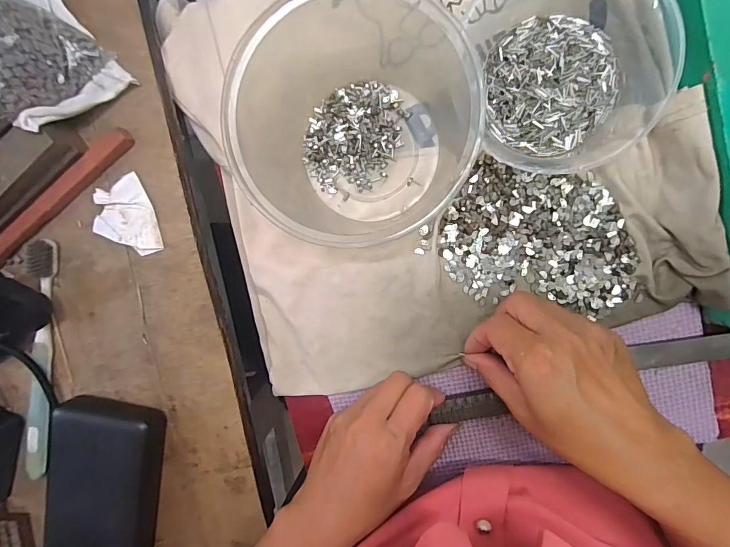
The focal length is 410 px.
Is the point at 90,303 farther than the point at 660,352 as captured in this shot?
Yes

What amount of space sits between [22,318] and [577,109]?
15.77 inches

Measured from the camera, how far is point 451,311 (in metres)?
0.295

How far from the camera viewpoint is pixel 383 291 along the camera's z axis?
30.1 centimetres

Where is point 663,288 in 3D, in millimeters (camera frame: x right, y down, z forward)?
(200, 11, 264)

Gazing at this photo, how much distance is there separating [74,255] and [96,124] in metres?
0.095

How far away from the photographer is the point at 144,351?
305 mm

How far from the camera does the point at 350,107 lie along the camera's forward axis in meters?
0.302

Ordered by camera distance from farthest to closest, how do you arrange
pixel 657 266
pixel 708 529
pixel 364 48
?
pixel 364 48, pixel 657 266, pixel 708 529

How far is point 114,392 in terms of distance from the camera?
0.311 m

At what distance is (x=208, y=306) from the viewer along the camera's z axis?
0.967ft

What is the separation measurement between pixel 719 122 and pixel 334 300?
0.847ft

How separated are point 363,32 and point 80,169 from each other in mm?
215

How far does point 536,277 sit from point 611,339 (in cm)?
6.6

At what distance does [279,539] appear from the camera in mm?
263

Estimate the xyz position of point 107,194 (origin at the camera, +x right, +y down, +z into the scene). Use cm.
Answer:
(-17.6, -5.3, 29.2)

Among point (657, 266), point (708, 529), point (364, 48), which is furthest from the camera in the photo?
point (364, 48)

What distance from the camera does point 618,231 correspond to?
0.265 metres

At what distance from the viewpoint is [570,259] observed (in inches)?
10.75

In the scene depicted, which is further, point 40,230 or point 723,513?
point 40,230

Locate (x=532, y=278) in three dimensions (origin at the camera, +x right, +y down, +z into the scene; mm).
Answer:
(119, 4, 281)

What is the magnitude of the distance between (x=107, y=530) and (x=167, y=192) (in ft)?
0.807

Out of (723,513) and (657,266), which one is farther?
(657,266)
